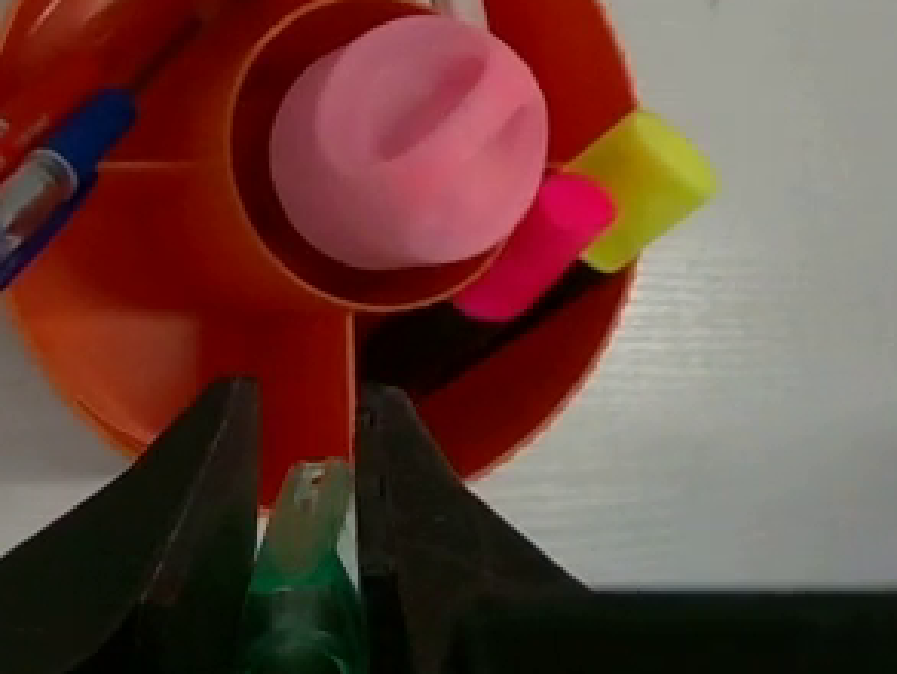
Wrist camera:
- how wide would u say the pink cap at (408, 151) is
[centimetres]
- 4.6 centimetres or so.
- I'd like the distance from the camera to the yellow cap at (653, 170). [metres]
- Around 0.248 metres.
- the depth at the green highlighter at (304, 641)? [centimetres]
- 11.2 centimetres.
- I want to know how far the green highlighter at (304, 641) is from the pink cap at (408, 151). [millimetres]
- Just about 94 millimetres.
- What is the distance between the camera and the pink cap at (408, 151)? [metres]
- It's about 0.188 metres away.
